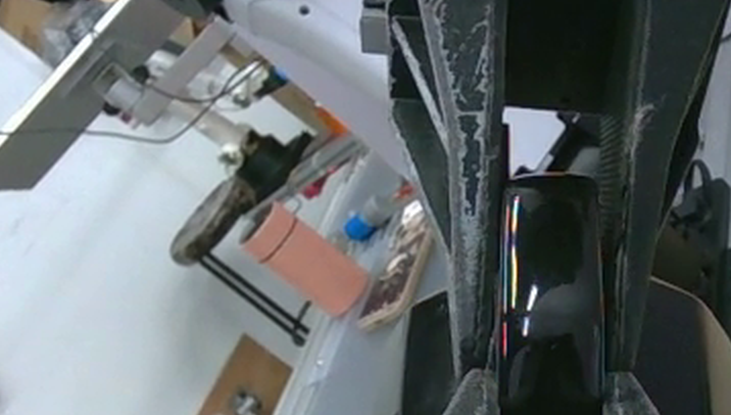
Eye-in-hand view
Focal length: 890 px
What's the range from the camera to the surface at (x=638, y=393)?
12 cm

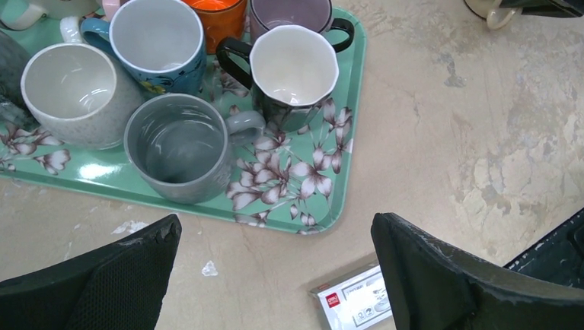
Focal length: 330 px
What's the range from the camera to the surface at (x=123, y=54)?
29 cm

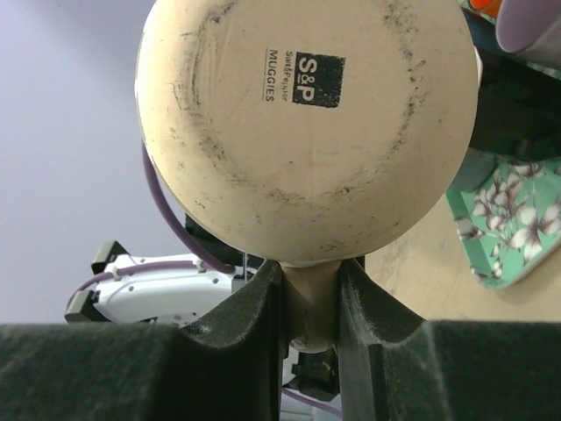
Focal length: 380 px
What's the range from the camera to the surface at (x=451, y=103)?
9 cm

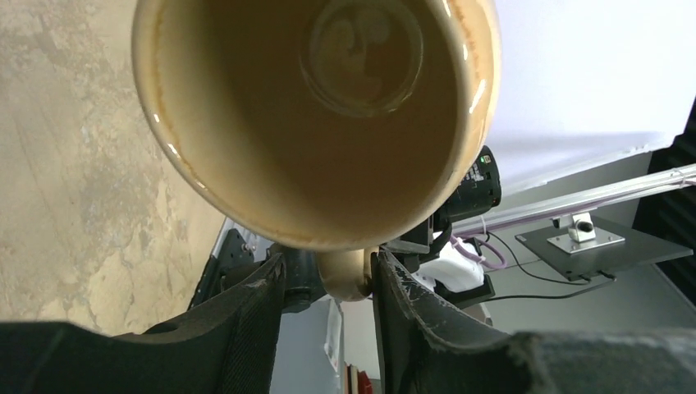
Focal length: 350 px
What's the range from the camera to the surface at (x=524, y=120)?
73 cm

